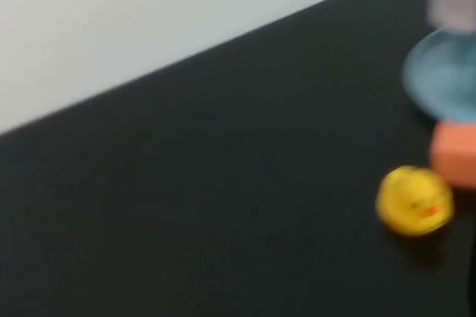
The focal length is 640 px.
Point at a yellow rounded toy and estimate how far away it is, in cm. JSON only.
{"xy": [415, 205], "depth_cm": 41.9}
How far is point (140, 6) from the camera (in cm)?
59.9
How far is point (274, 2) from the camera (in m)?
0.67
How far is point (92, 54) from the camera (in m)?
0.60
